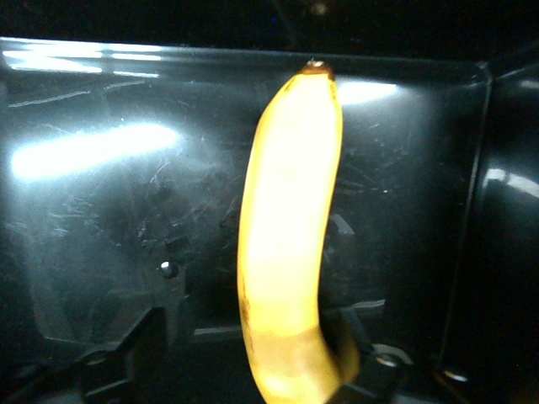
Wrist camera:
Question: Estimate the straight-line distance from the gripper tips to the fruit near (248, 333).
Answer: About 36 millimeters straight-line.

